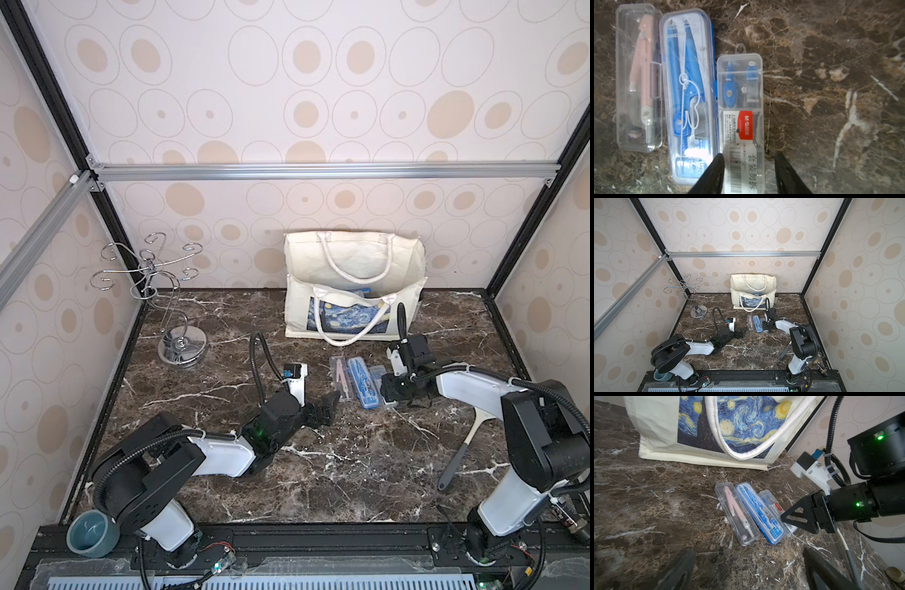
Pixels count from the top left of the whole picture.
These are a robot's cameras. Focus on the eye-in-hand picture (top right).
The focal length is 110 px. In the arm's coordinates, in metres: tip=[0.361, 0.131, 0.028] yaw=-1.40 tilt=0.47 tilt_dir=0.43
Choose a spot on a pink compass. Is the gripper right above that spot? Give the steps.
Pink compass: at (638, 77)
Spot straight below the gripper: (749, 158)
Offset right in the picture ≈ -0.120 m
Offset up in the picture ≈ 0.068 m
Picture right, in the arm's axes = (cos(yaw), sin(yaw)) = (cos(-1.40), sin(-1.40)) = (0.170, -0.985)
Picture up, in the arm's axes = (-sin(yaw), cos(yaw)) = (0.985, 0.170)
Move = offset right × picture right + offset up × picture up = -0.120 × (0.170, -0.985) + 0.068 × (0.985, 0.170) = (0.047, 0.130) m
Target = tip + move = (0.361, 0.131) + (0.047, 0.130) = (0.408, 0.261) m
Length of the move = √(0.047² + 0.130²) = 0.138 m
Lined up (within 0.02 m)? 0.138 ≥ 0.02, so no
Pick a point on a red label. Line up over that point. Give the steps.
Red label: at (746, 125)
Spot straight below the gripper: (749, 158)
Offset right in the picture ≈ -0.003 m
Offset up in the picture ≈ 0.027 m
Picture right, in the arm's axes = (cos(yaw), sin(yaw)) = (cos(-1.40), sin(-1.40)) = (0.170, -0.985)
Picture up, in the arm's axes = (-sin(yaw), cos(yaw)) = (0.985, 0.170)
Move = offset right × picture right + offset up × picture up = -0.003 × (0.170, -0.985) + 0.027 × (0.985, 0.170) = (0.026, 0.008) m
Target = tip + move = (0.361, 0.131) + (0.026, 0.008) = (0.387, 0.139) m
Length of the move = √(0.026² + 0.008²) = 0.027 m
Already lined up (within 0.02 m)? 0.027 ≥ 0.02, so no
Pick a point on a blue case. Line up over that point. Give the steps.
Blue case: at (688, 94)
Spot straight below the gripper: (749, 158)
Offset right in the picture ≈ -0.060 m
Offset up in the picture ≈ 0.052 m
Picture right, in the arm's axes = (cos(yaw), sin(yaw)) = (cos(-1.40), sin(-1.40)) = (0.170, -0.985)
Picture up, in the arm's axes = (-sin(yaw), cos(yaw)) = (0.985, 0.170)
Move = offset right × picture right + offset up × picture up = -0.060 × (0.170, -0.985) + 0.052 × (0.985, 0.170) = (0.041, 0.068) m
Target = tip + move = (0.361, 0.131) + (0.041, 0.068) = (0.402, 0.199) m
Length of the move = √(0.041² + 0.068²) = 0.079 m
Already lined up (within 0.02 m)? 0.079 ≥ 0.02, so no
